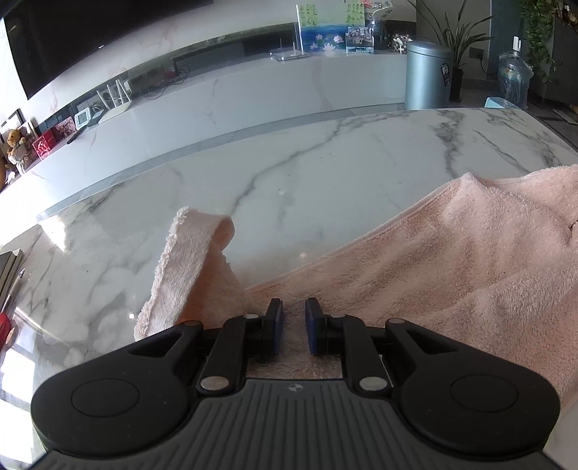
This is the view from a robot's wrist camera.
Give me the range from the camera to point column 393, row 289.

6.1 in

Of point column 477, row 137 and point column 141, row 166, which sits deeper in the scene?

Point column 141, row 166

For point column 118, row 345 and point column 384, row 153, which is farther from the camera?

Point column 384, row 153

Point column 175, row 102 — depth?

41.1 in

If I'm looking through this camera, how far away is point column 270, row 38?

44.8 in

